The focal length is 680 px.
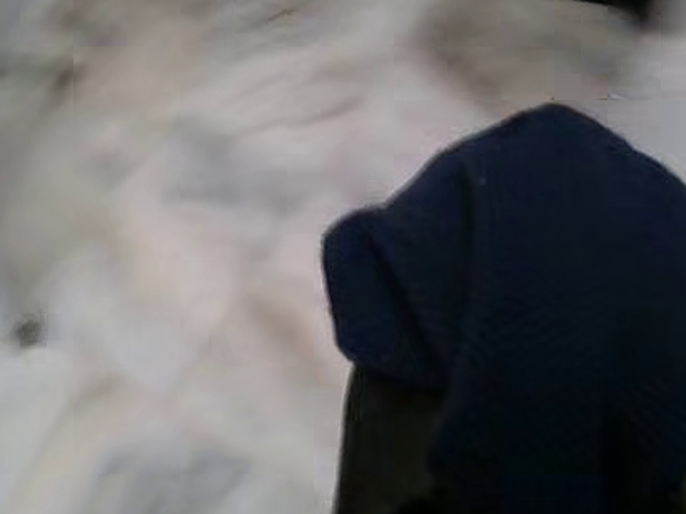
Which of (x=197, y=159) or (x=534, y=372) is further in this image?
(x=197, y=159)

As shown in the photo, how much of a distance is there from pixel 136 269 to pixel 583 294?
90.9 cm

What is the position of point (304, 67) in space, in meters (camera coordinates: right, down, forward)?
(-0.055, -0.278, 0.991)

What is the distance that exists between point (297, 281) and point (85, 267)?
0.30 m

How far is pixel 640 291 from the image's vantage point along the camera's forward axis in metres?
0.06

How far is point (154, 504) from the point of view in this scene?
2.596 ft

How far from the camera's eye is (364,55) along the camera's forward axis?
97.2cm

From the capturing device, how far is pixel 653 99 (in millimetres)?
838

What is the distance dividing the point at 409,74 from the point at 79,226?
50.7cm

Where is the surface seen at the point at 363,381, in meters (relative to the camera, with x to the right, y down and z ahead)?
(0.002, 0.012, 0.066)

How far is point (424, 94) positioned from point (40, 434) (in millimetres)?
652

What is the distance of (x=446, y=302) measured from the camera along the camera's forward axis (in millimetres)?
61

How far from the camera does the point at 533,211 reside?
0.06 metres

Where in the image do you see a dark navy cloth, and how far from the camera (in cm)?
(576, 336), 5.7 cm

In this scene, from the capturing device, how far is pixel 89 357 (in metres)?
0.89

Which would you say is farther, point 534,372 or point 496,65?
point 496,65

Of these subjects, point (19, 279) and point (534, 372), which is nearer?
point (534, 372)

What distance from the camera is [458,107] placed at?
2.934 ft
